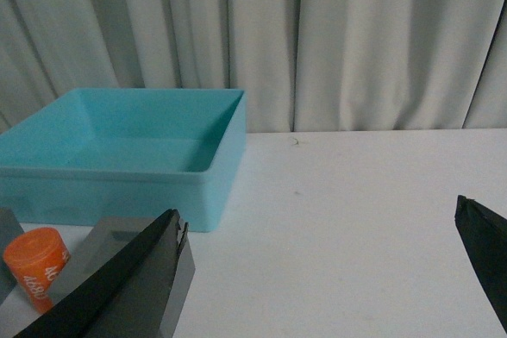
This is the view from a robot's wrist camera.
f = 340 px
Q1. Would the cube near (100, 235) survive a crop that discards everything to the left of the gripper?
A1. no

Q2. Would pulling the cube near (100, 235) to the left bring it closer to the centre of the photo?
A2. no

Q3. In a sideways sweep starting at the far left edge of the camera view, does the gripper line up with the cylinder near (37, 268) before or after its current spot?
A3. before

